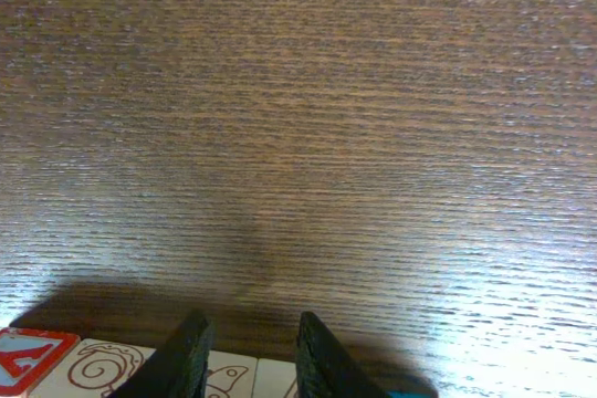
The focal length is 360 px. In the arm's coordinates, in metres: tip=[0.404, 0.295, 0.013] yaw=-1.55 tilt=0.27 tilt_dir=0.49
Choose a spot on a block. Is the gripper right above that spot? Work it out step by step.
Block: at (1, 369)
Going straight down, the gripper lands at: (257, 295)
Gap right in the picture ~ -0.073 m
Gap up in the picture ~ -0.017 m
Picture right, in the arm's axes = (cos(yaw), sin(yaw)) = (cos(-1.55), sin(-1.55)) = (0.021, -1.000)
Picture up, in the arm's axes = (-sin(yaw), cos(yaw)) = (1.000, 0.021)
Move = gap right * picture right + gap up * picture up = -0.073 * (0.021, -1.000) + (-0.017) * (1.000, 0.021) = (-0.019, 0.073) m
Goal = tip + move = (0.404, 0.295) + (-0.019, 0.073) = (0.385, 0.368) m
Distance to move = sqrt((-0.019)**2 + 0.073**2) = 0.075 m
Lined up (within 0.02 m)? 0.075 >= 0.02, so no
